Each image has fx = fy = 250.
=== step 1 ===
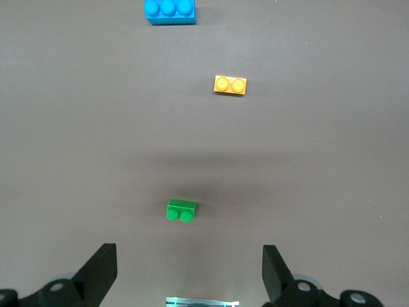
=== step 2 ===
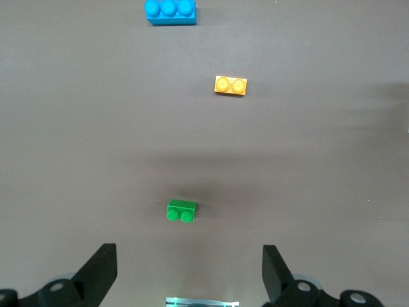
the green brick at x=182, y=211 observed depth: 55.9 centimetres
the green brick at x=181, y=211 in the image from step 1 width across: 4.4 centimetres
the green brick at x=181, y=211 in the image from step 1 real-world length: 6.5 centimetres
